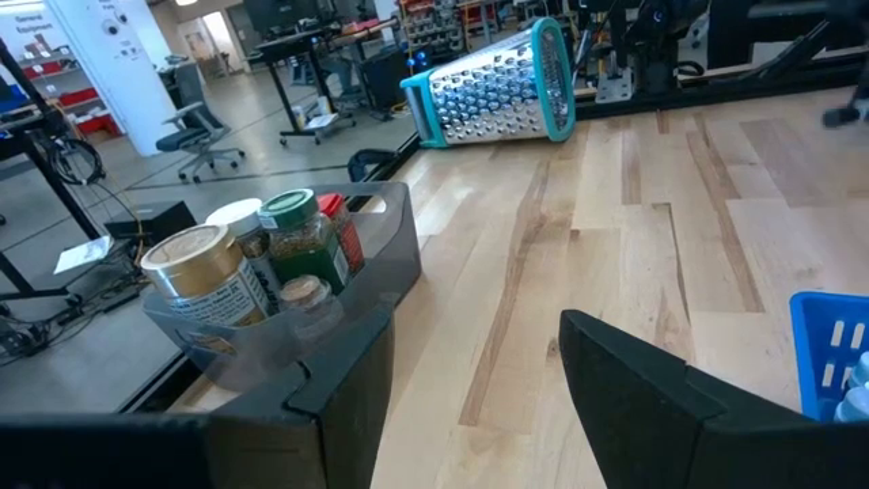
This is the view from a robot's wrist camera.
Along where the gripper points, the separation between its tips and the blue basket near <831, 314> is 86 millimeters.
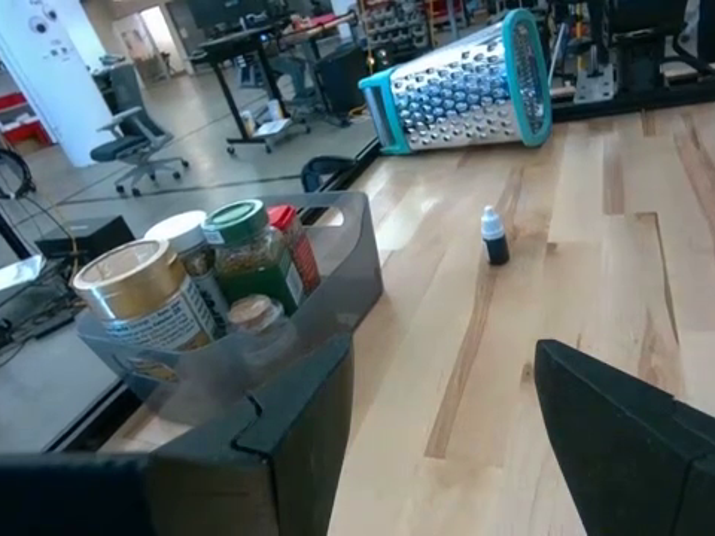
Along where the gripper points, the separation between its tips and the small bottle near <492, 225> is 283 millimeters.
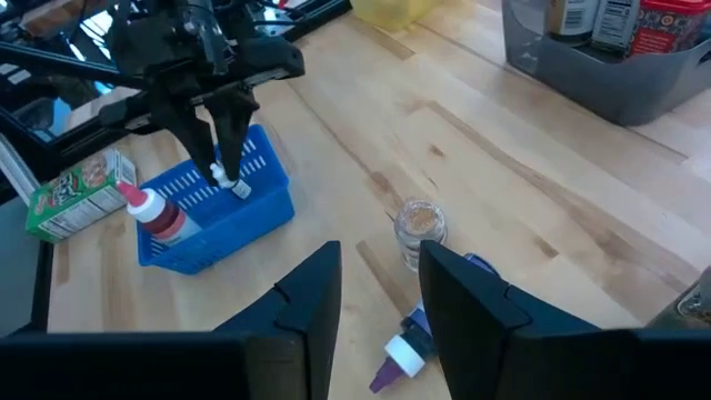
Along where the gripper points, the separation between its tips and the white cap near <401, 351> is 98 millimeters.
